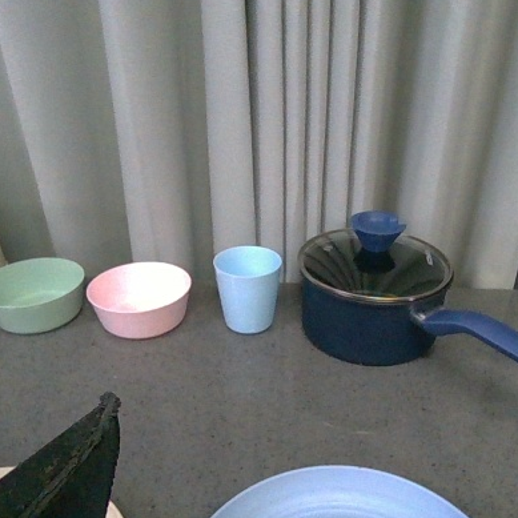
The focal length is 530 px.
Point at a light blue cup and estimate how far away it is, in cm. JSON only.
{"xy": [244, 297], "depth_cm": 57.8}
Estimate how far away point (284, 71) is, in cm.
56.9
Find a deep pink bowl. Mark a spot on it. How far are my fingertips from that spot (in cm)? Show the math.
Where the fingertips would meet: pixel (332, 420), depth ~ 10.0 cm
Deep pink bowl: pixel (144, 313), depth ~ 57.3 cm
Ahead = object depth - fingertip depth = 57.3 - 10.0 = 47.3 cm
Right of the fingertips ~ -16.6 cm
Down from the fingertips ~ -0.9 cm
Straight-line distance = sqrt(ahead**2 + right**2 + down**2) = sqrt(47.3**2 + (-16.6)**2 + (-0.9)**2) = 50.1 cm
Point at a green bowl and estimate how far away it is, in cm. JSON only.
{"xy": [21, 310], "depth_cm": 57.6}
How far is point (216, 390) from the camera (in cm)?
52.0
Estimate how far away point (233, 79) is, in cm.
56.5
